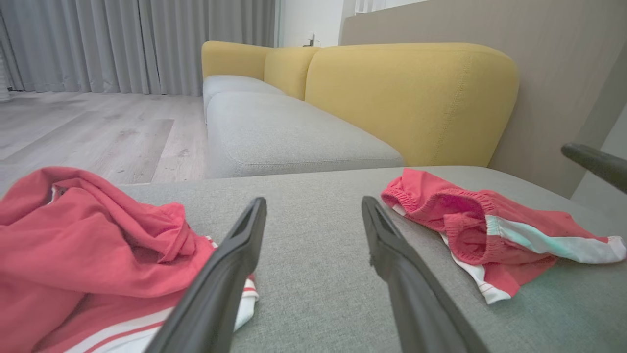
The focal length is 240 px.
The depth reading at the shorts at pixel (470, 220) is 24 cm.
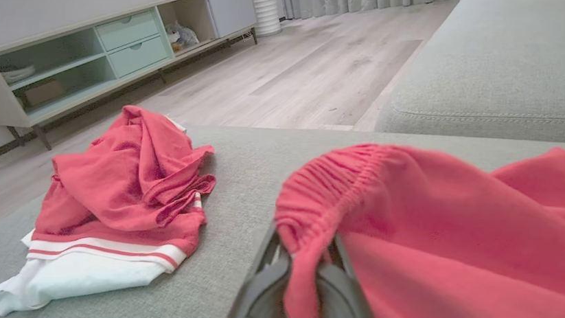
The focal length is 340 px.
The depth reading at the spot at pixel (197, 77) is 249 cm.
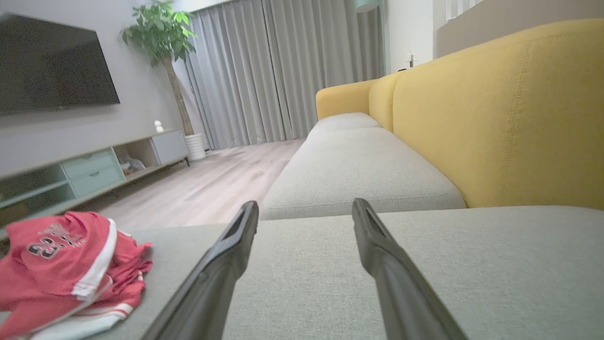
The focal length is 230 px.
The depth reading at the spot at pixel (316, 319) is 24 cm.
